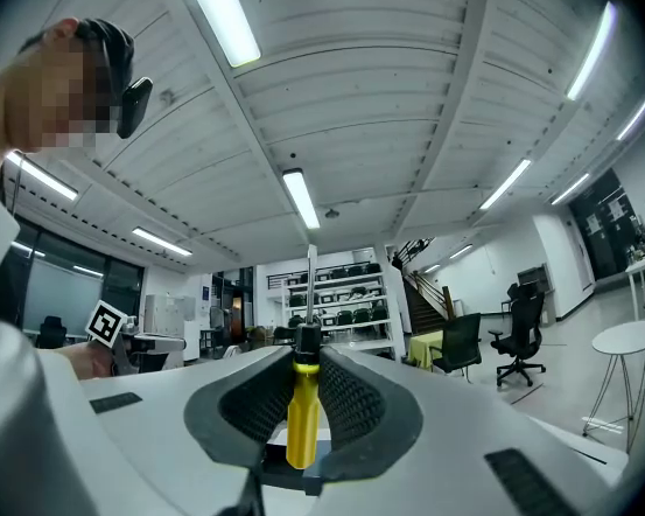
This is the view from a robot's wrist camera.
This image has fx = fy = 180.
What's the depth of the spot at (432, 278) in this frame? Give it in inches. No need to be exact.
I'd say 217 in.

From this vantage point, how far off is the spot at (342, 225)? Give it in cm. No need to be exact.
355 cm or so.

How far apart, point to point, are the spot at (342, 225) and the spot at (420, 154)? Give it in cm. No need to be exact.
About 193 cm apart.

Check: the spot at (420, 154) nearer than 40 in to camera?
no

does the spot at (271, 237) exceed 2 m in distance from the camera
yes

